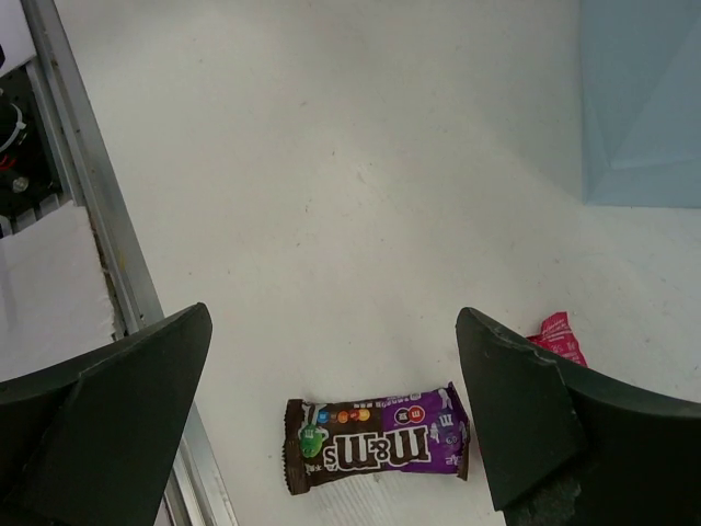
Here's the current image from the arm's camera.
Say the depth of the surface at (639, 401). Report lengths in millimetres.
71
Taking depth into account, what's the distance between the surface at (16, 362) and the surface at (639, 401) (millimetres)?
489
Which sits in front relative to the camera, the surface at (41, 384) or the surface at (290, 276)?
surface at (41, 384)
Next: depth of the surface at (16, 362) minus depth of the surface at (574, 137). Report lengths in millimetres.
56
